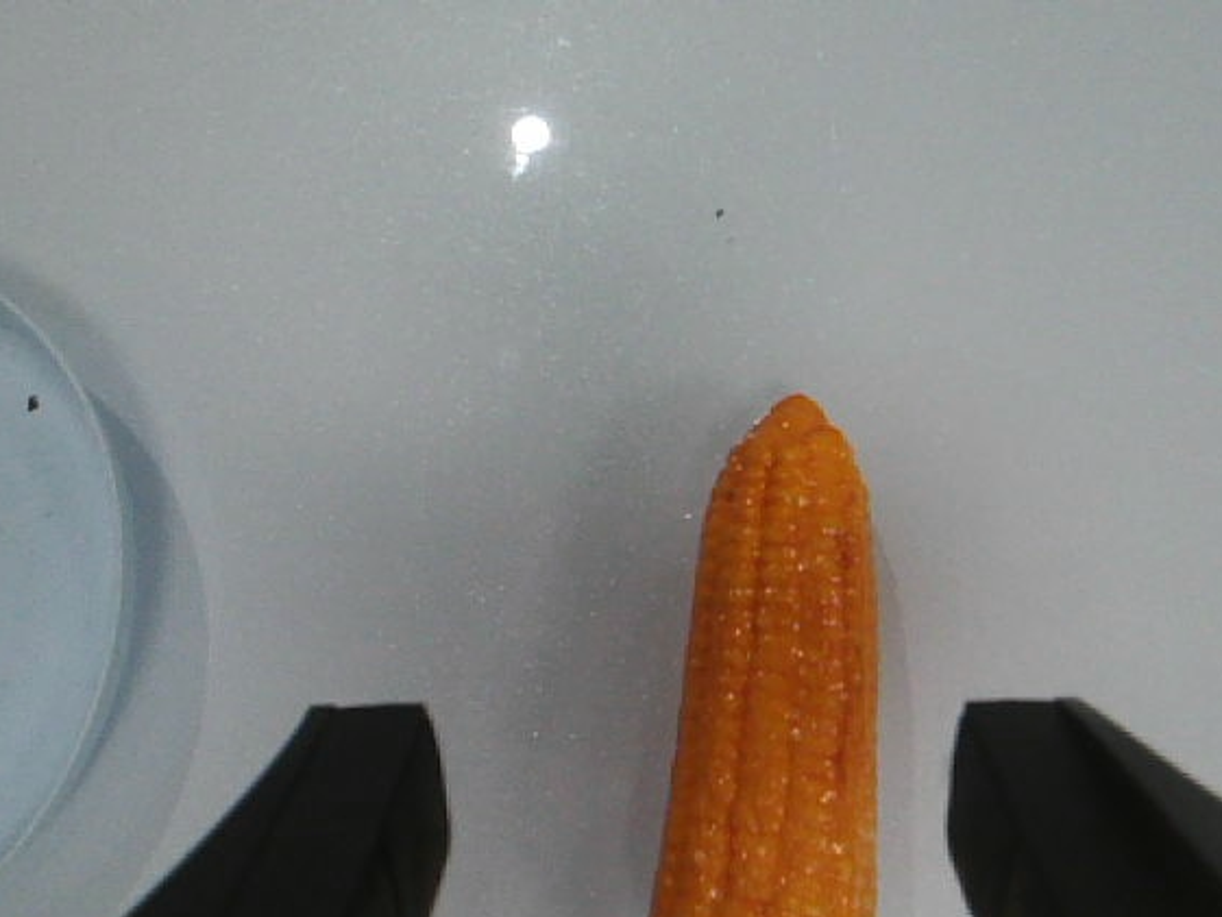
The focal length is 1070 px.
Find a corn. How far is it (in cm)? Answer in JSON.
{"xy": [770, 730], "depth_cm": 21.5}
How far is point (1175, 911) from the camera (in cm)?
8.0
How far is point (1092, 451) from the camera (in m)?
0.263
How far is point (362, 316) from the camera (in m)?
0.283
